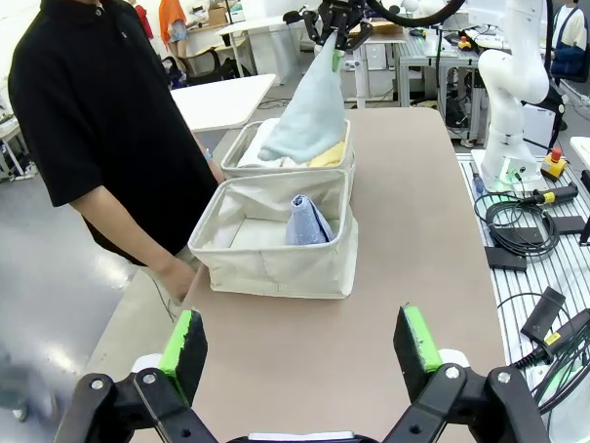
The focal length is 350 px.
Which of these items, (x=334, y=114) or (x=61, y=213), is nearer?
(x=334, y=114)

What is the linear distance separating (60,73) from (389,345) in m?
0.73

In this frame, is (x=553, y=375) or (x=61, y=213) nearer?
(x=553, y=375)

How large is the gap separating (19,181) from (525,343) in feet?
16.87

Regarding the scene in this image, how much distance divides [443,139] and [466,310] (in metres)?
0.59

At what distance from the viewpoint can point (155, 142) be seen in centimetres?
71.0

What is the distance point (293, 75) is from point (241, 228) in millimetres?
3786

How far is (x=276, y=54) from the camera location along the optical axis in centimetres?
364.4

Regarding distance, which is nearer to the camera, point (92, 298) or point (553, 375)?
point (553, 375)

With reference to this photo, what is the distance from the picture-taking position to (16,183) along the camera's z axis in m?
3.60

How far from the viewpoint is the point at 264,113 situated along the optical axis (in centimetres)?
373.9

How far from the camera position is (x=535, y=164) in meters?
0.95

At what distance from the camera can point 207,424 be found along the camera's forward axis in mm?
476

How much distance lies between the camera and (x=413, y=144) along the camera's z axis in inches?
37.81

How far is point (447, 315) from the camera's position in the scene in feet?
1.82

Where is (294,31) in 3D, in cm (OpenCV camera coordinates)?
(-0.7, -226.8, 381.9)

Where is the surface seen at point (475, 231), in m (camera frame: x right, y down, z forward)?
(0.381, 0.021, 0.682)

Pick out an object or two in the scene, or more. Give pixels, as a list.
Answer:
- yellow towel (330,156)
